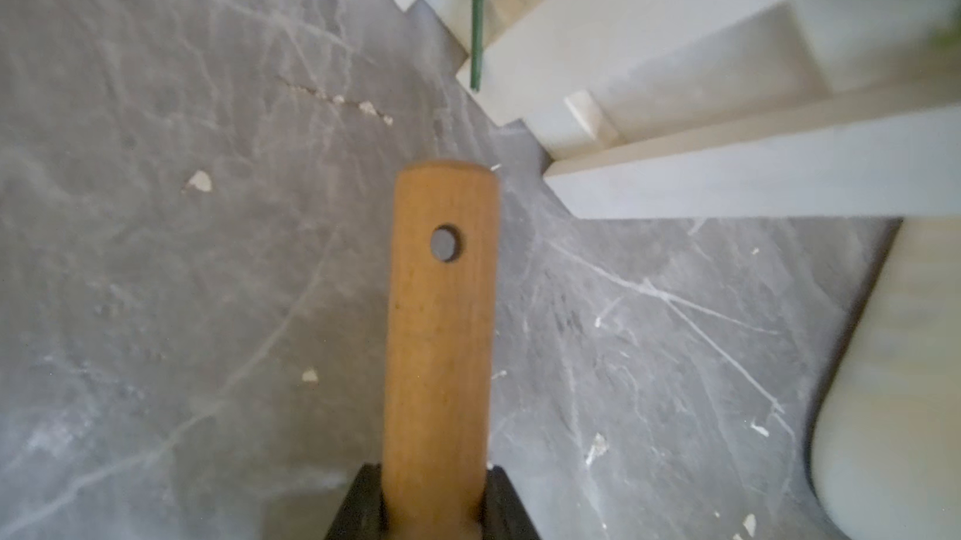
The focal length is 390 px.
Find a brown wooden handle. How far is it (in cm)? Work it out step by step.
Location: (446, 195)
Endpoints: (386, 372), (490, 377)
Span in the image = √((490 − 386)² + (377 − 372)²) = 104 px
Physical span ≈ 2.1 cm
Depth = focal length × physical span ÷ span in the image = 390 × 2.1 ÷ 104 = 7.9 cm
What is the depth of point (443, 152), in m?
0.106
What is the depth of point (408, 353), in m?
0.077
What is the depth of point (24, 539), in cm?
8.3
